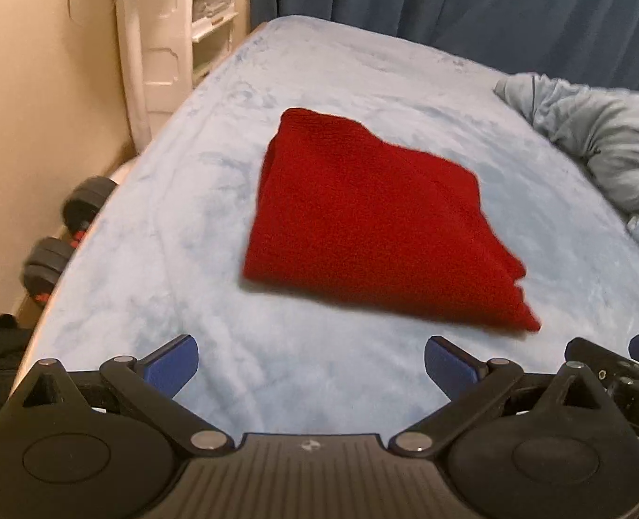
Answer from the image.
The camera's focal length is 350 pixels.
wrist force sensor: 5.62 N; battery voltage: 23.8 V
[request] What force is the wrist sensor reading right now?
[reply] The wrist force sensor is reading 5.62 N.
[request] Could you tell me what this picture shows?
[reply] A black robotic gripper with blue finger pads is in front of a bed with a pale blue cover, on which a folded red knitted item lies near a bunched-up grey-blue cloth.
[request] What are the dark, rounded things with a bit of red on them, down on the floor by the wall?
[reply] They look like dumbbells.
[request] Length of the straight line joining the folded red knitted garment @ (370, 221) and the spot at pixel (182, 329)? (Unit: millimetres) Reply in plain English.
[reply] My estimate is 222mm.
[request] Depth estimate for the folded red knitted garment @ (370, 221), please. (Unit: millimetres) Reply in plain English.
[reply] Approximately 371mm.
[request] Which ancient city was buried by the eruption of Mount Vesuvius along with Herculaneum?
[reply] Pompeii was buried along with Herculaneum when Vesuvius erupted in AD 79.
